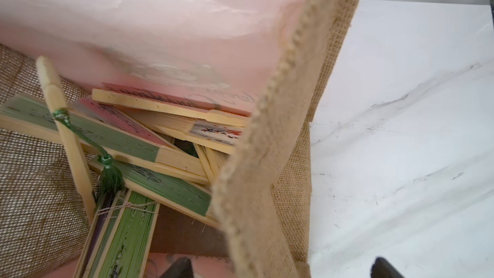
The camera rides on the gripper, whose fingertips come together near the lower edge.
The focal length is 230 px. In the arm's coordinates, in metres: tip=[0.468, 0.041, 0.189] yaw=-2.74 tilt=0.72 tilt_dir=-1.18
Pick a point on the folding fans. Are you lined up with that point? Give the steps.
Folding fans: at (102, 137)
Spot straight below the gripper: (280, 231)
Gap right in the picture ~ -0.141 m
Gap up in the picture ~ 0.074 m
Picture right, in the arm's axes = (cos(yaw), sin(yaw)) = (cos(-2.74), sin(-2.74)) = (-0.920, -0.391)
Picture up, in the arm's axes = (-sin(yaw), cos(yaw)) = (0.391, -0.920)
Move = gap right * picture right + gap up * picture up = -0.141 * (-0.920, -0.391) + 0.074 * (0.391, -0.920) = (0.159, -0.013) m
Target = tip + move = (0.468, 0.041) + (0.159, -0.013) = (0.627, 0.028) m
Length of the move = sqrt(0.159**2 + (-0.013)**2) = 0.160 m
Lined up (within 0.02 m)? 0.160 >= 0.02, so no
